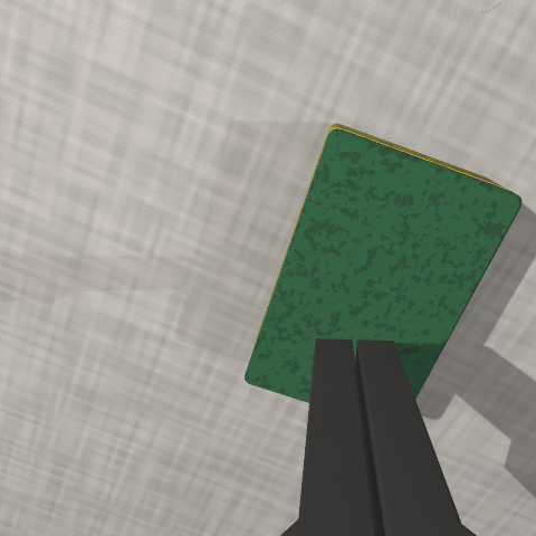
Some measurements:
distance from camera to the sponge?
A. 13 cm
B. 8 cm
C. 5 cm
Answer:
A
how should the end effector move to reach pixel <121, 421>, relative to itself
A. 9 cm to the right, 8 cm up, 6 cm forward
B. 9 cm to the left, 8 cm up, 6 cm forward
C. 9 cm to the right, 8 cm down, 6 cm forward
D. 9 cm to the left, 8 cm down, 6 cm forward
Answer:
D
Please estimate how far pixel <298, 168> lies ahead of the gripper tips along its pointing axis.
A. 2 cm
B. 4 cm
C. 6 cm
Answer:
C
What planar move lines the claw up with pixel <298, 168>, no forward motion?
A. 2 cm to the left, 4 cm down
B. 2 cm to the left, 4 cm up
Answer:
B
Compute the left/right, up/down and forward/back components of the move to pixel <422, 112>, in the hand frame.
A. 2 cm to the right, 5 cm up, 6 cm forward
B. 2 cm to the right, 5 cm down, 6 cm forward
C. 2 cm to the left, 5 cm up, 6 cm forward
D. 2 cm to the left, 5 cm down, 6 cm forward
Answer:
A
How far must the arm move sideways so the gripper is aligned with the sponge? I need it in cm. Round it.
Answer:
1 cm to the right
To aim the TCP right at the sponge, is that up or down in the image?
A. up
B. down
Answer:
A
